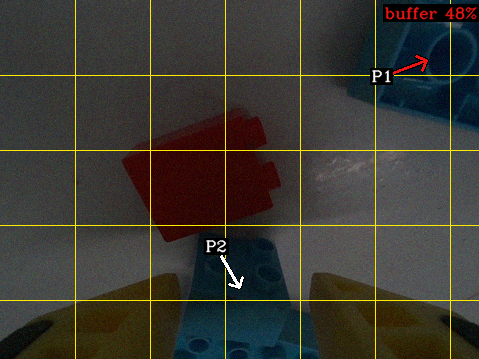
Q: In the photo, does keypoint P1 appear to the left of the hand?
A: No
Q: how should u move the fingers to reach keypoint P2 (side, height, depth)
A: 0.2 cm left, 0.2 cm up and 0.2 cm back, relative to the hand.
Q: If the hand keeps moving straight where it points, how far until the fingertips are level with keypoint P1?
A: About 0.9 cm.
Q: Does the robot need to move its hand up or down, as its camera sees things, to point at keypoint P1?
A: Up, as the camera sees it.
